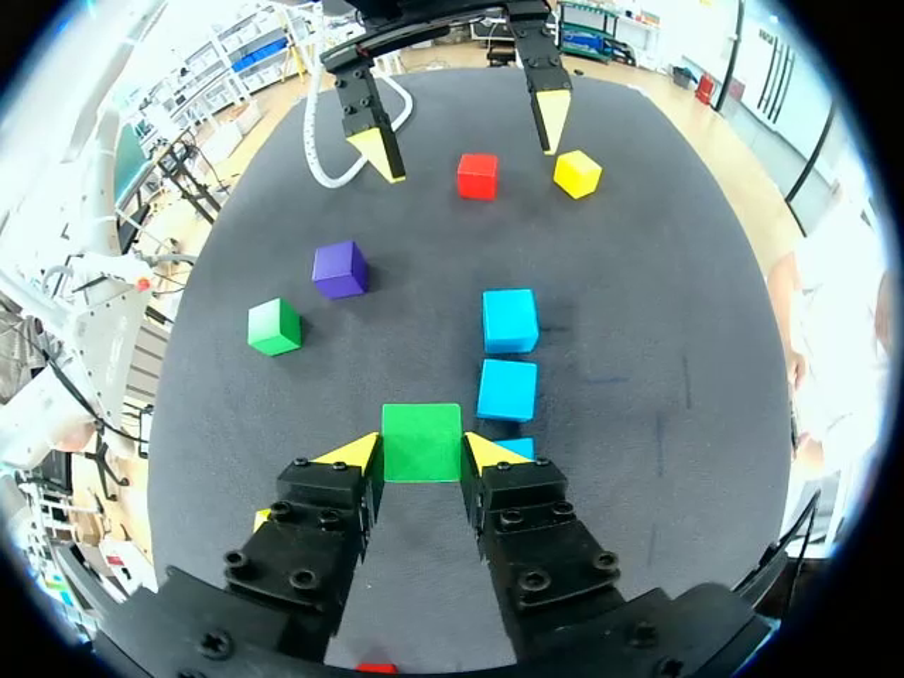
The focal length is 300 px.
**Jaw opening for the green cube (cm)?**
2.7cm

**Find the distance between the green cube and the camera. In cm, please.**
9.7cm

